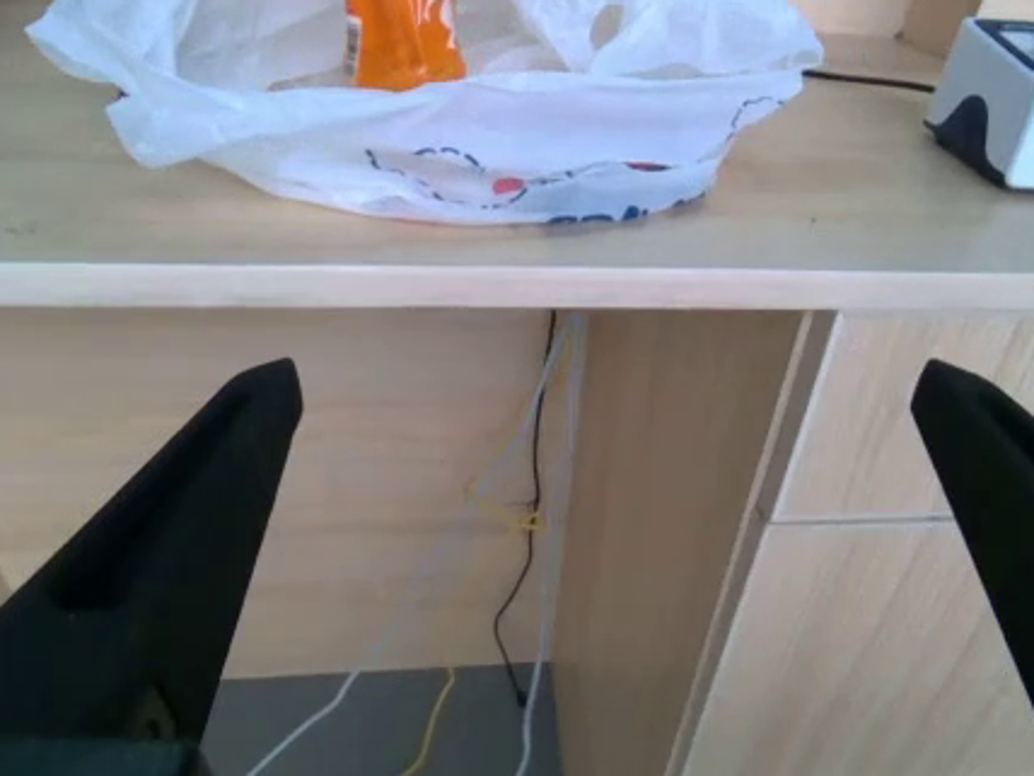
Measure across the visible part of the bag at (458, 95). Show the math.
Real size: about 30.7 cm
Opposite edges: (119, 95), (796, 95)
Size in pixels = 796 - 119 = 677 px
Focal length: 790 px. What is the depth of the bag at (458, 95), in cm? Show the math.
Distance from the camera = focal length * real size / size in pixels = 790 * 30.7 / 677 = 35.8 cm
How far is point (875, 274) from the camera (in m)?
0.34
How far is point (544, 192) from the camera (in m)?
0.34
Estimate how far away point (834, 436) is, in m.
0.40
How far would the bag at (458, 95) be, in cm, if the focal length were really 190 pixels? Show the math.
Distance from the camera = focal length * real size / size in pixels = 190 * 30.7 / 677 = 8.6 cm
